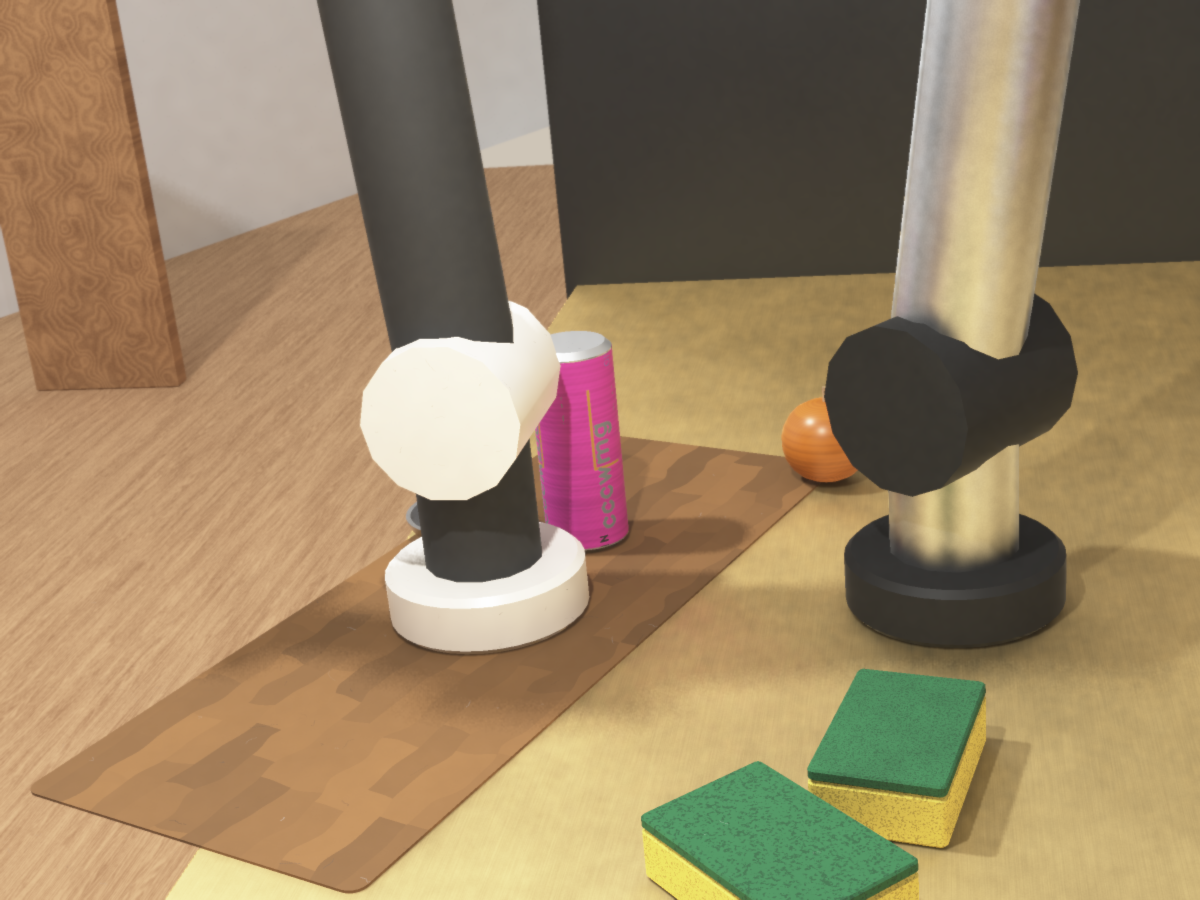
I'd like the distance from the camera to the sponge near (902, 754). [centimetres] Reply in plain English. The camera is separated from the sponge near (902, 754) by 77.0 cm.
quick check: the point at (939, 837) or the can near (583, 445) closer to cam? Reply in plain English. Measured from the camera, the closer of the point at (939, 837) and the can near (583, 445) is the point at (939, 837).
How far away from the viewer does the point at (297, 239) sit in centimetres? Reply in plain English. The point at (297, 239) sits 482.3 cm from the camera.
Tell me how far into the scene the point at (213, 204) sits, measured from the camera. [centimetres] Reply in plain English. The point at (213, 204) sits 485.2 cm from the camera.
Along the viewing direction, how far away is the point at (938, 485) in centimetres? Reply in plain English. The distance between the lens and the point at (938, 485) is 89.3 cm.
